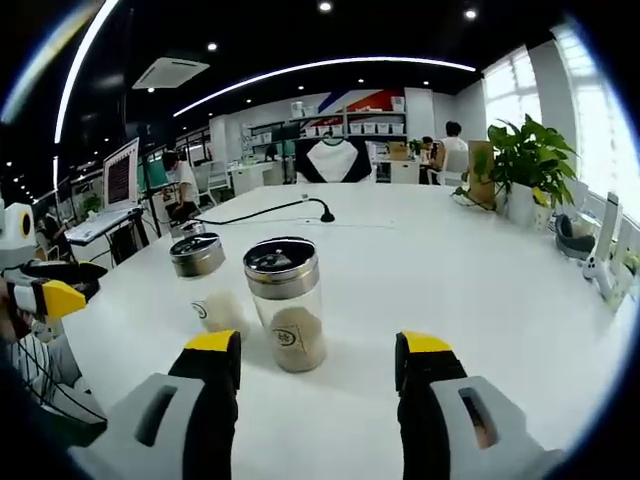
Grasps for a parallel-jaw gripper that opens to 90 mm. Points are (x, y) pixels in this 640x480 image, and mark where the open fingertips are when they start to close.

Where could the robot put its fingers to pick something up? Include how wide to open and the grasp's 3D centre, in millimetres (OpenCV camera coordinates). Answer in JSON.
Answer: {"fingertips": [[238, 294], [332, 277]], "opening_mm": 75, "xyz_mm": [-25, 36, 158]}

